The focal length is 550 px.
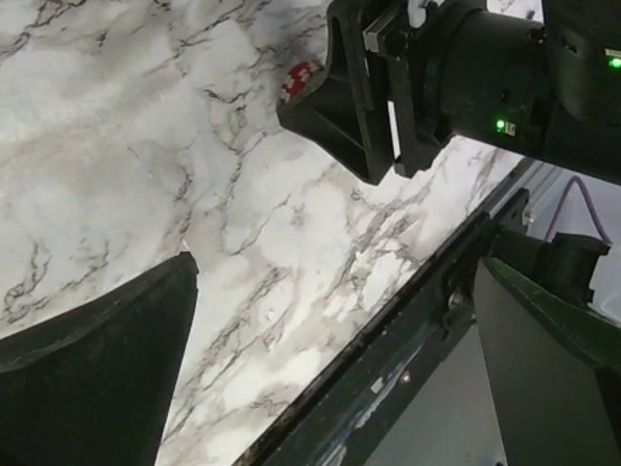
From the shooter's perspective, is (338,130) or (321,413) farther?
(321,413)

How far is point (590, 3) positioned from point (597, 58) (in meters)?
0.02

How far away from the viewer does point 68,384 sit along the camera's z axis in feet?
0.29

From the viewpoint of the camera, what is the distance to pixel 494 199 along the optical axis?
0.61m

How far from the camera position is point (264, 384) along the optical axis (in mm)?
395

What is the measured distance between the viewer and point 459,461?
0.77 m

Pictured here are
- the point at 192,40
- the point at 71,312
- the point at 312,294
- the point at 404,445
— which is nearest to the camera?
the point at 71,312

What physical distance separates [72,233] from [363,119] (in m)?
0.14

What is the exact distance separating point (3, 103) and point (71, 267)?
7.8cm

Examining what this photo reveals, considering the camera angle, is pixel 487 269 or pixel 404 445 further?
pixel 404 445

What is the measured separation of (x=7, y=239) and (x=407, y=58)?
179 millimetres

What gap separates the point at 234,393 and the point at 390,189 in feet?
0.63

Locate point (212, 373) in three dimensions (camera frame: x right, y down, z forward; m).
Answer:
(-0.060, 0.086, 0.352)

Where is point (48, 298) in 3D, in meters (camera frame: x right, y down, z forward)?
(-0.117, 0.029, 0.259)

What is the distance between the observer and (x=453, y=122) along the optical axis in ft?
0.79

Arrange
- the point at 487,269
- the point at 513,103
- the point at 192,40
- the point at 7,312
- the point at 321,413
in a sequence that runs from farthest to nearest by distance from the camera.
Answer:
the point at 321,413
the point at 192,40
the point at 7,312
the point at 513,103
the point at 487,269

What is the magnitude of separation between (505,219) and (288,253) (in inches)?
14.27

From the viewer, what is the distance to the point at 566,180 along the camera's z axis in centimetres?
79.4

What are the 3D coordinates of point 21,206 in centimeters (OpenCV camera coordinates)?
(-11.9, -1.1, 23.7)

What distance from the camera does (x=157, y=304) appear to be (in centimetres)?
12.4

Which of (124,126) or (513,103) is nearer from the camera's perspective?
(513,103)

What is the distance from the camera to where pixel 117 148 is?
26.1 cm

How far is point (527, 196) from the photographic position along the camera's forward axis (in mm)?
671
